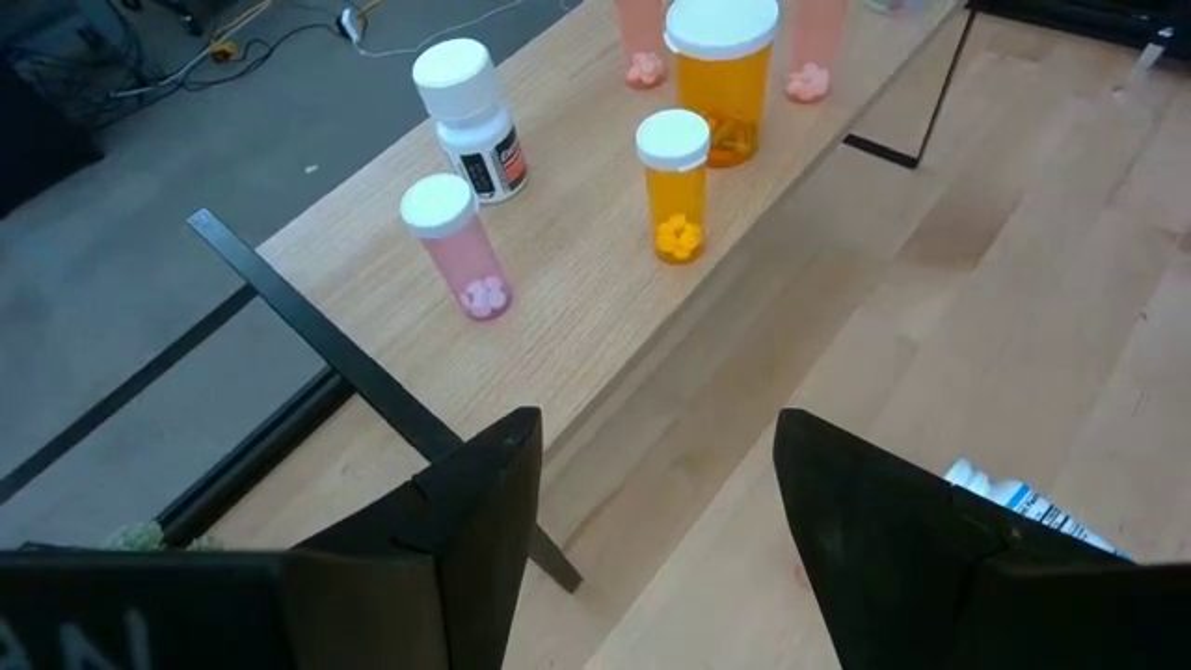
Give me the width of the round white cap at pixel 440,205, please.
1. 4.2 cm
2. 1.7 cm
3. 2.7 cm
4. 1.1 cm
3.
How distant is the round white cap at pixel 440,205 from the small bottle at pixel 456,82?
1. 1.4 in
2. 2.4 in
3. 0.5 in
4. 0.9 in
2.
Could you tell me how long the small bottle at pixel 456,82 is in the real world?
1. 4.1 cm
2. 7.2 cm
2.
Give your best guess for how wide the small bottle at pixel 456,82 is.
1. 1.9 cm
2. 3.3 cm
2.
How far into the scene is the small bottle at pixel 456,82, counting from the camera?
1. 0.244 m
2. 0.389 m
1.
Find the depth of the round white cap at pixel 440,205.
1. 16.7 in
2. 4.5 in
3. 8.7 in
3.
